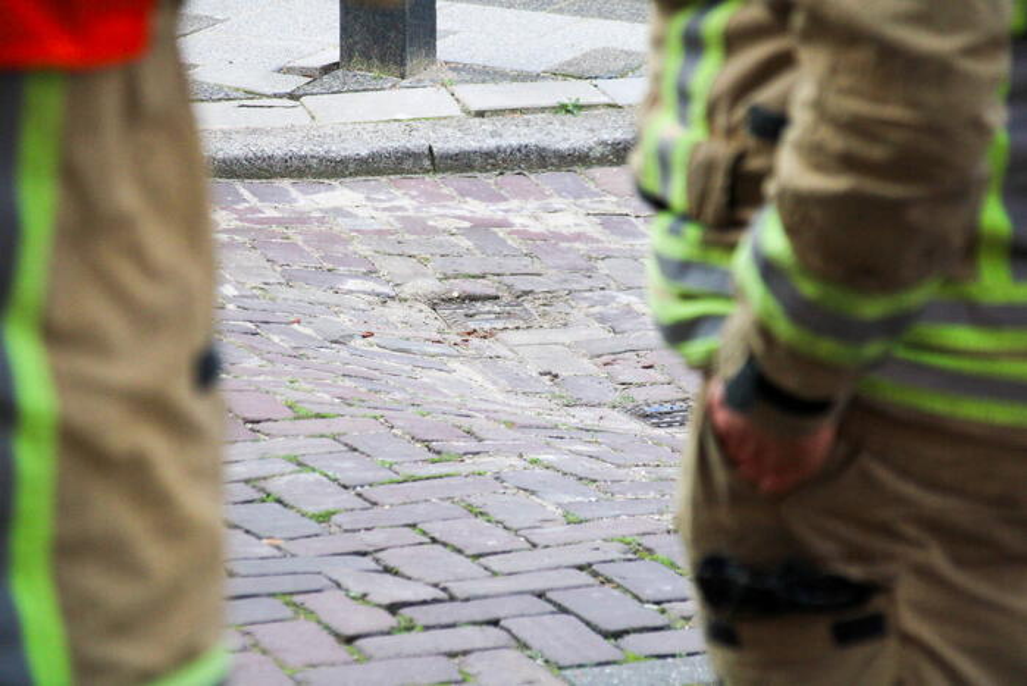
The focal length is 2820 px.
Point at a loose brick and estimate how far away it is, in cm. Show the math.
Location: (434, 642)
Edge pixels: (357, 648), (509, 636)
Span in pixels = √((509 − 357)² + (648 − 636)²) = 152 px
Actual span ≈ 19.0 cm
Distance from the camera = focal length × actual span ÷ span in pixels = 2820 × 19.0 ÷ 152 = 352.5 cm
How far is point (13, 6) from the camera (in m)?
1.755
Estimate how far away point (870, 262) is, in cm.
209.2
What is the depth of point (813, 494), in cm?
225.0
